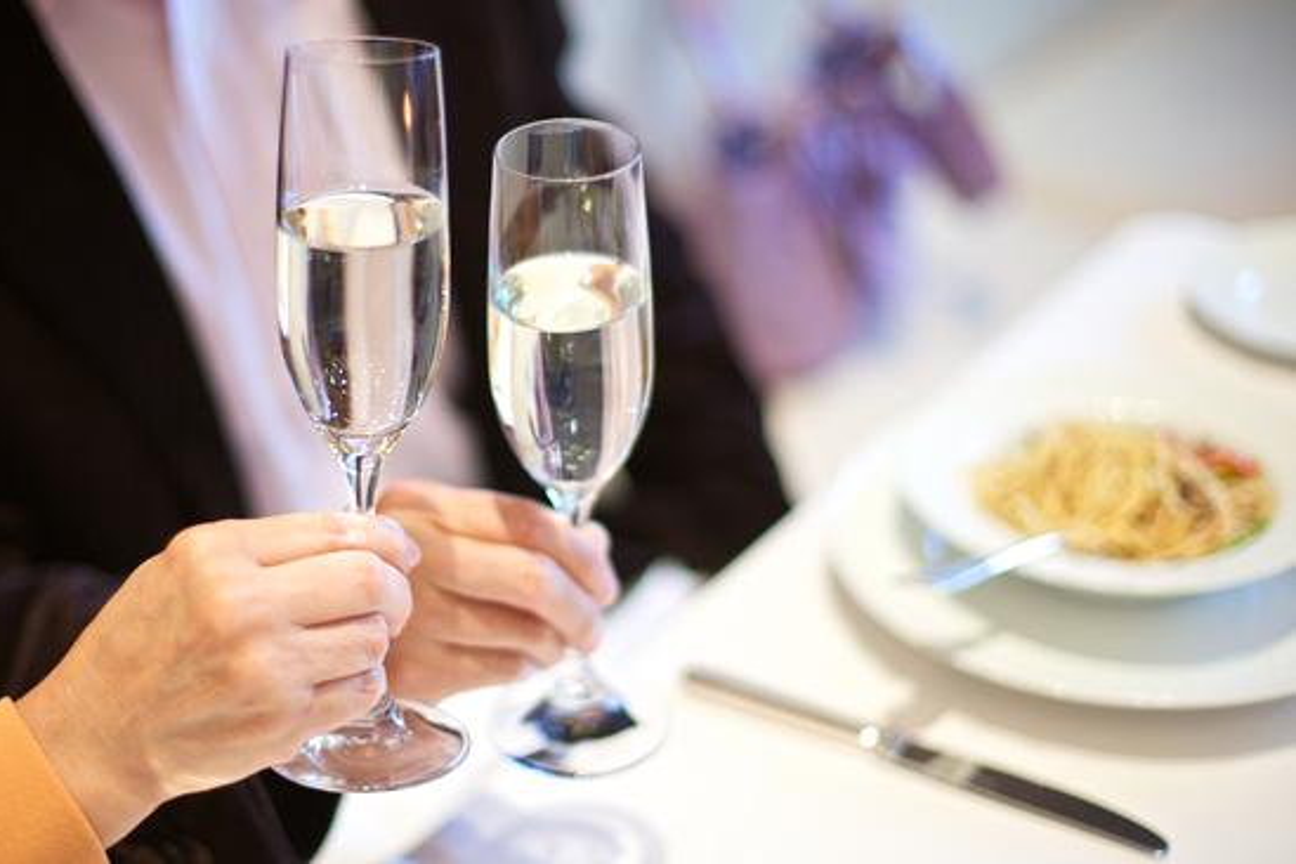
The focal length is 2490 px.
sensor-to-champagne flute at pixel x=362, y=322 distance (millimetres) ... 729
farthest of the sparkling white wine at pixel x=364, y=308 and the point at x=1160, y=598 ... point at x=1160, y=598
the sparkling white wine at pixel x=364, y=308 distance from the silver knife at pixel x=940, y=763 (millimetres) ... 243
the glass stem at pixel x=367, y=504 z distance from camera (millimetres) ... 791
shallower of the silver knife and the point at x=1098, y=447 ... silver knife
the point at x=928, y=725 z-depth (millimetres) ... 832
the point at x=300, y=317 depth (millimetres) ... 731
